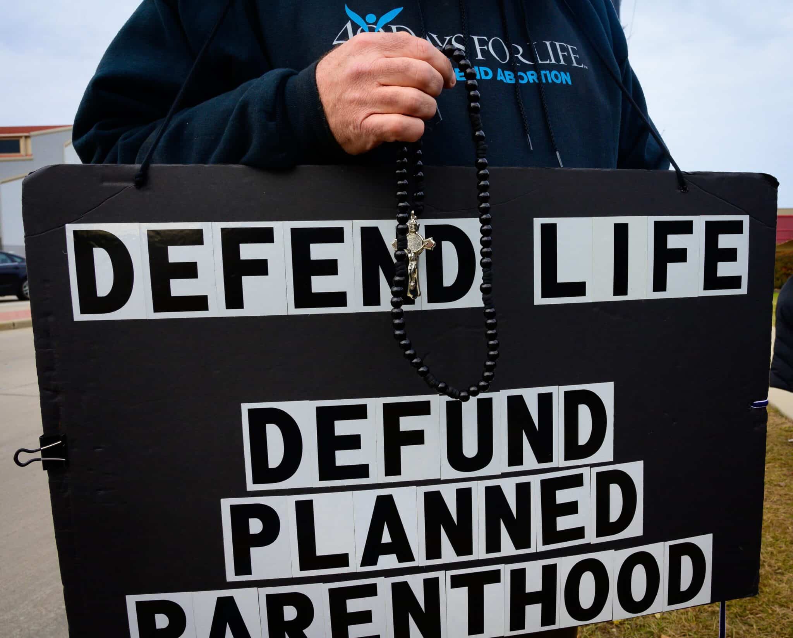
the black binder clip depth from viewpoint	74.9 cm
depth reading for the spot at pixel <84, 536>	76.6 cm
camera-to-spot at pixel <572, 185> distance	79.8 cm
